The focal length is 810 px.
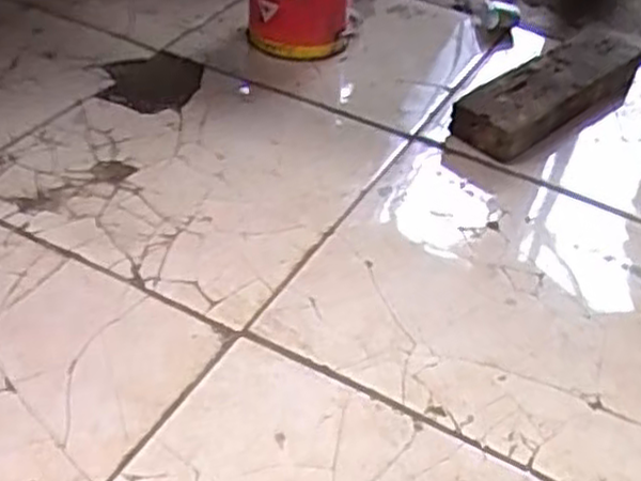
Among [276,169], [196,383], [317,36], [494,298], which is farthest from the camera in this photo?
[317,36]

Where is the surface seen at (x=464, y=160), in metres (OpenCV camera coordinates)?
(0.179, -0.099, 1.004)

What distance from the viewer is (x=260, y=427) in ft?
2.273

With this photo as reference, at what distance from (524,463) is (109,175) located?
1.808 ft

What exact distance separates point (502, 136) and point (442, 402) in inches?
14.81

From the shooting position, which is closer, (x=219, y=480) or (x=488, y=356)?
(x=219, y=480)

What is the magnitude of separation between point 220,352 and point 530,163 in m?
0.489

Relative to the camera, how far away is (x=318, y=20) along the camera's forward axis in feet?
3.663

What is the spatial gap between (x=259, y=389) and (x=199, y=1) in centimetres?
66.4

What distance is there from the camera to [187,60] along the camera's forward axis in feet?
3.727

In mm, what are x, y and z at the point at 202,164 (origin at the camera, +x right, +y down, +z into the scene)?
(-142, -92, 981)

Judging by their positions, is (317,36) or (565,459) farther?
(317,36)

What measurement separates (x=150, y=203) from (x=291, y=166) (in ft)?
0.559

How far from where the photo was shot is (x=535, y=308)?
0.818m

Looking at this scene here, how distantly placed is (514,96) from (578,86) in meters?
0.096

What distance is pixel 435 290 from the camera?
0.827 metres

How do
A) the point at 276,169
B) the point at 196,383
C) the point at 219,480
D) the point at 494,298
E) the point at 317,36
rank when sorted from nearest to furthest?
the point at 219,480 → the point at 196,383 → the point at 494,298 → the point at 276,169 → the point at 317,36

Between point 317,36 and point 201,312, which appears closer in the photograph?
point 201,312

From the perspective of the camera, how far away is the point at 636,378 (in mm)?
756

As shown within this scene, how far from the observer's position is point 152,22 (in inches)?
46.29

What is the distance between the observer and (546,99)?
1030mm

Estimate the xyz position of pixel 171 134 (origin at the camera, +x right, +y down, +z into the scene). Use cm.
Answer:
(-18.5, -13.2, 101.2)

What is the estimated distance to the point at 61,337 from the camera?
75.0 cm
